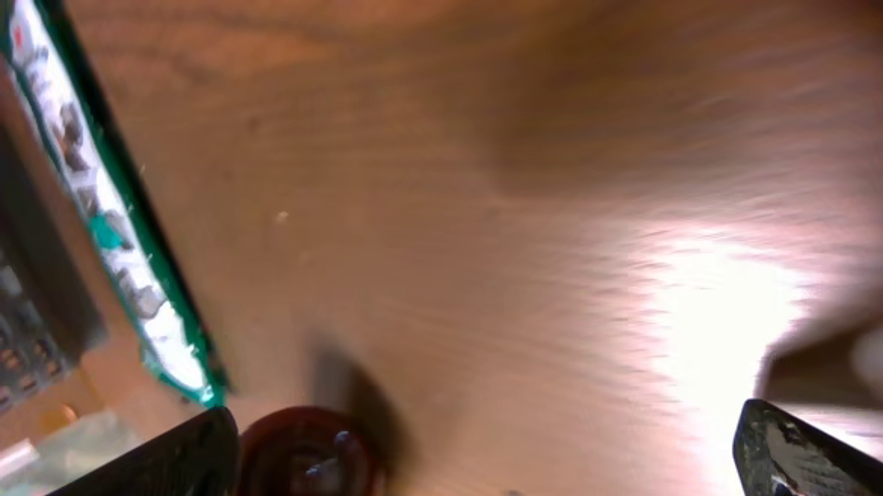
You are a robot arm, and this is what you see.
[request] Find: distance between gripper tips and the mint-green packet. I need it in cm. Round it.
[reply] 30 cm
